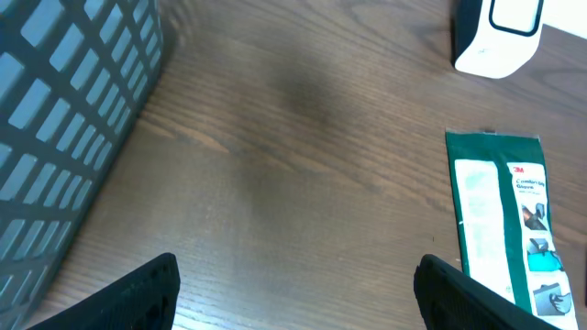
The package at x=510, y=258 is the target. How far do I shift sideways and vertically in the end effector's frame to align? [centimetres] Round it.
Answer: right 25cm, then down 18cm
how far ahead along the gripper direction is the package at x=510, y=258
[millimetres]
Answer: roughly 190mm
